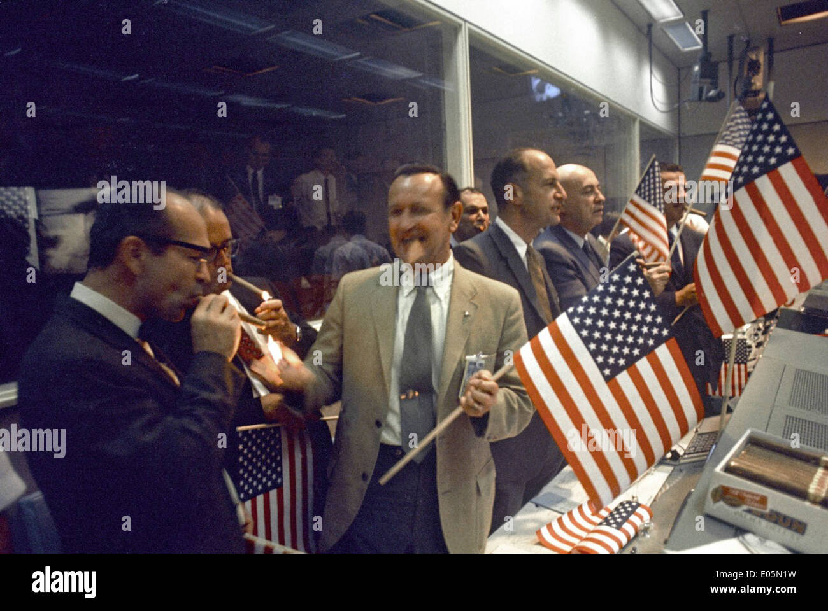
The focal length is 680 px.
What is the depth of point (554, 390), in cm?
156.2
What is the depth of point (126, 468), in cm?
127.9
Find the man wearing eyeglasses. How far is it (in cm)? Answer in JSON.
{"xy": [137, 391], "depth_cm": 125.8}
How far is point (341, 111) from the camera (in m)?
2.062
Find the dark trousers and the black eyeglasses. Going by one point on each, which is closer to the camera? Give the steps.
Dark trousers: pixel (397, 511), depth ≈ 169.8 cm
Black eyeglasses: pixel (181, 244), depth ≈ 134.6 cm
Depths: 134.6 < 169.8
Closer: black eyeglasses
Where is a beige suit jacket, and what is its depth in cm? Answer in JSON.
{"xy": [367, 398], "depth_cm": 167.3}
